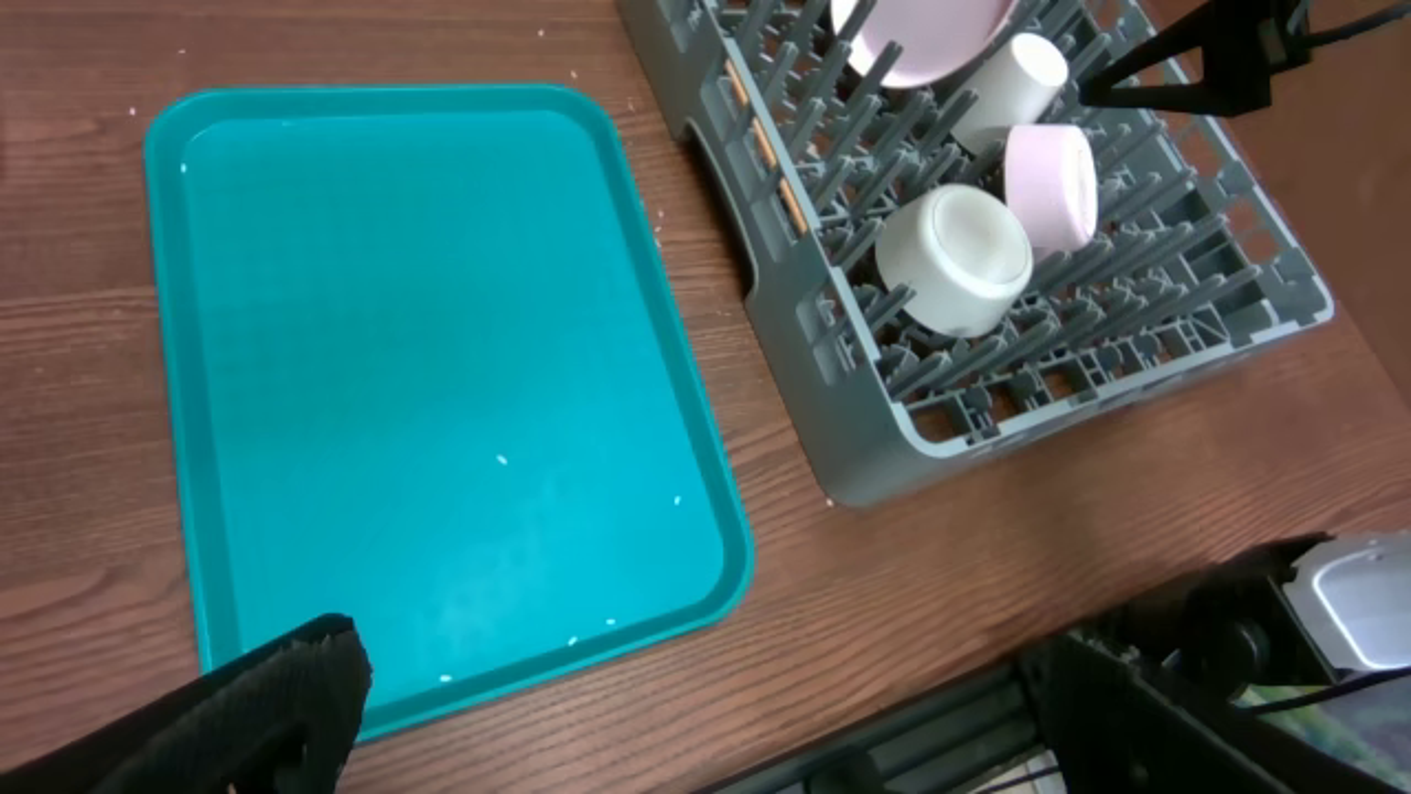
Operator: Determine whether the white cup seen at (953, 243) is narrower than 2 inches.
Robot: No.
